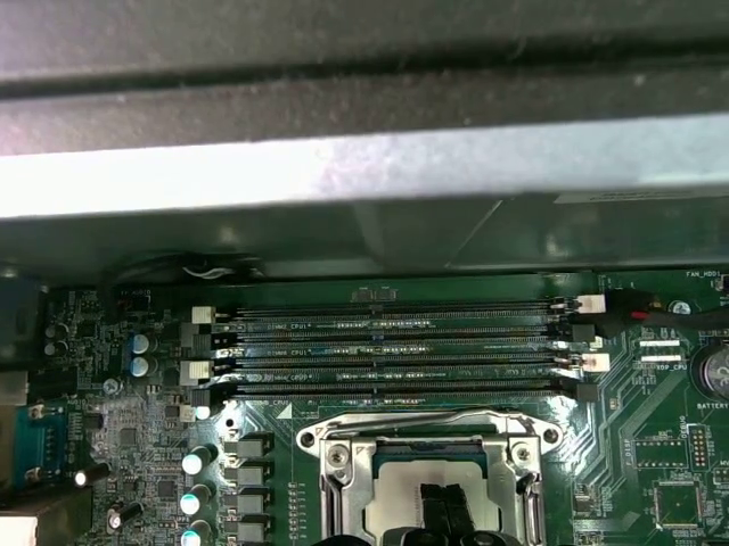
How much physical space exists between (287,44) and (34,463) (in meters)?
0.211

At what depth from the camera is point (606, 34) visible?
33mm

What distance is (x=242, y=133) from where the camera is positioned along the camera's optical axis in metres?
0.035

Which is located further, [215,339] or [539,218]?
[215,339]

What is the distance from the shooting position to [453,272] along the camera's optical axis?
18.0 cm

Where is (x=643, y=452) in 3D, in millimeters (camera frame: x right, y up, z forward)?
(106, -66, 170)

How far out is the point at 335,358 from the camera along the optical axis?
180mm

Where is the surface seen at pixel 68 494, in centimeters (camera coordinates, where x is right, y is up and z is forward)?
(-11.4, -8.3, 17.2)

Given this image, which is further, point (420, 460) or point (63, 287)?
point (63, 287)

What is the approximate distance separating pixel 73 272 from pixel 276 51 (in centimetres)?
16.1

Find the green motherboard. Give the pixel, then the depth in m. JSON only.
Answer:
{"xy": [639, 456], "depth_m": 0.170}

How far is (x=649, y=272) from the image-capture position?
17.6cm

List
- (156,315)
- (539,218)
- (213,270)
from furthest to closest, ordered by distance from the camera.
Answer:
(156,315) → (213,270) → (539,218)

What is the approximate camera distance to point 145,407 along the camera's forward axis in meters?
0.184

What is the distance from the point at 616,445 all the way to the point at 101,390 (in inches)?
8.17

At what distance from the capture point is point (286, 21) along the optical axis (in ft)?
0.113

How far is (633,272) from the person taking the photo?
0.578 feet

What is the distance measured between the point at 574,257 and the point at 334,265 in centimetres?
8.7
